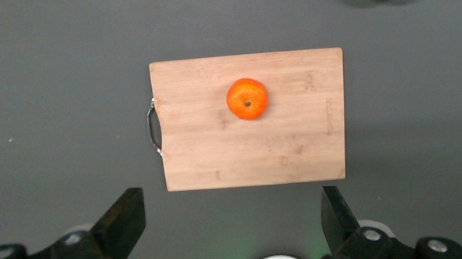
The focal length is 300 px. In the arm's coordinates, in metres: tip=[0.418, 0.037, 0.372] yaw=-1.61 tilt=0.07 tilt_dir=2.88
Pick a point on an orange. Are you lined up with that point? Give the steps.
Orange: pixel (247, 95)
Going straight down, the gripper lands at: (249, 100)
Gap right in the image ≈ -0.002 m
Gap up in the image ≈ 0.007 m
Image right, in the arm's axes = (cos(yaw), sin(yaw)) = (cos(-1.61), sin(-1.61)) = (-0.039, -0.999)
Image up, in the arm's axes = (-sin(yaw), cos(yaw)) = (0.999, -0.039)
Move = gap right × image right + gap up × image up = -0.002 × (-0.039, -0.999) + 0.007 × (0.999, -0.039) = (0.007, 0.002) m
Goal = tip + move = (0.418, 0.037) + (0.007, 0.002) = (0.425, 0.039) m
Length of the move = √(0.007² + 0.002²) = 0.007 m
Lined up (within 0.02 m)? 0.007 < 0.02, so yes
